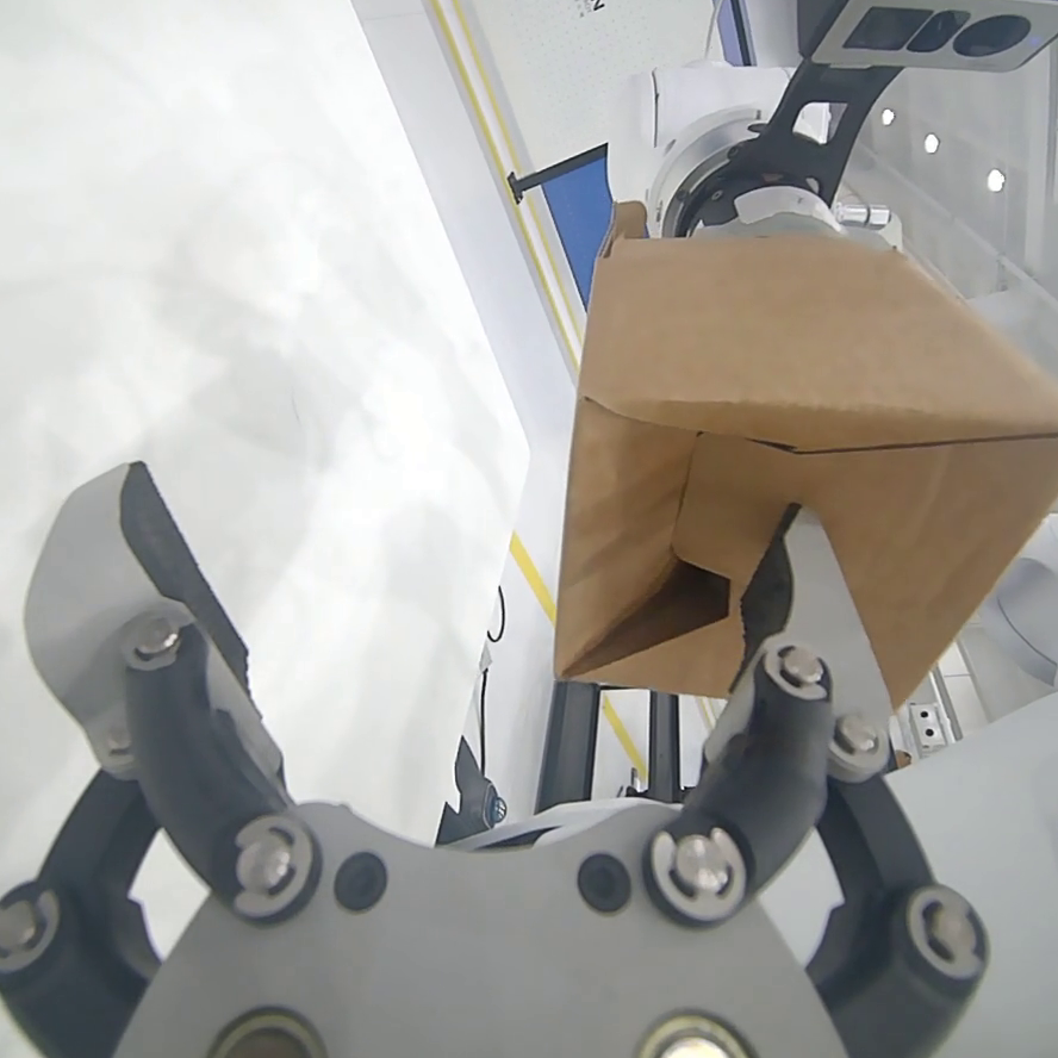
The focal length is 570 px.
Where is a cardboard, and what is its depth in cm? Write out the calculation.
Pixel: (748, 377)
Endpoints: (574, 437), (1049, 508)
Size in pixels = sqrt((1049 - 574)^2 + (508 - 437)^2) = 480 px
Physical size: about 8.1 cm
Depth = focal length * physical size / size in pixels = 570 * 8.1 / 480 = 9.6 cm
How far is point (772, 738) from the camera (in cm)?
7.5
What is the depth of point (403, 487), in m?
0.461
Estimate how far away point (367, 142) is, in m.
0.484
